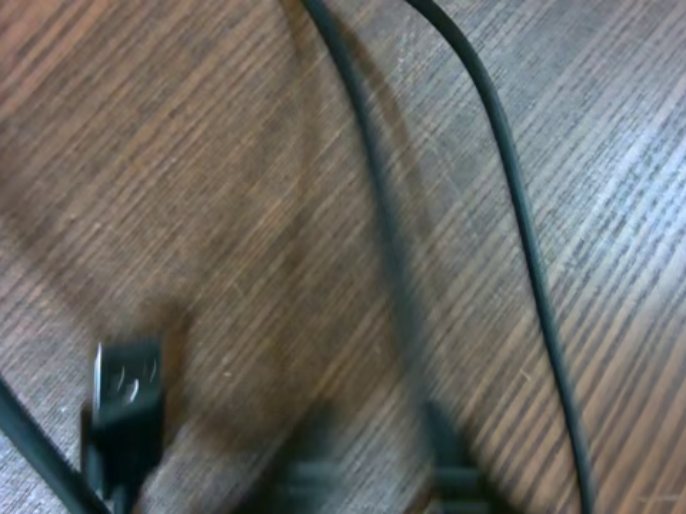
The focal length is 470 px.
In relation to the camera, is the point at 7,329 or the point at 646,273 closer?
the point at 7,329

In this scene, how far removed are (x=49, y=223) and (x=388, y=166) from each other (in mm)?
75

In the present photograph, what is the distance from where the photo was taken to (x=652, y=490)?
13.0 cm

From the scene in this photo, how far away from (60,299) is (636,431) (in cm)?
15.4

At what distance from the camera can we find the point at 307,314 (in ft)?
0.366

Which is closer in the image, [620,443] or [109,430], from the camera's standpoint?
[109,430]

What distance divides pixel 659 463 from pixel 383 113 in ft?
0.430

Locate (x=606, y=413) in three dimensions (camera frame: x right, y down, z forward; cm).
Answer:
(7.6, 4.5, 12.7)

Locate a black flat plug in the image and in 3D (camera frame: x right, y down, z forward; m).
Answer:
(127, 400), at (-0.046, 0.031, 0.104)

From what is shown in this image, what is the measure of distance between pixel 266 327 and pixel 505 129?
79mm

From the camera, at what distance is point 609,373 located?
0.126 meters

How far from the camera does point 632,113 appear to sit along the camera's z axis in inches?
4.96

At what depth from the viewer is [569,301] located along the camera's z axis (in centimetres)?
12.4

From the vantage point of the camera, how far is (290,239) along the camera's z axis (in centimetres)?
11.1

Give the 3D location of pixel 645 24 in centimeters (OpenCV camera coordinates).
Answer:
(8.8, -6.8, 12.6)

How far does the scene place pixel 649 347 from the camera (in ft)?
0.422

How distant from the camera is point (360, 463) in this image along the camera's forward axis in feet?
0.376

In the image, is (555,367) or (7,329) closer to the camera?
(7,329)
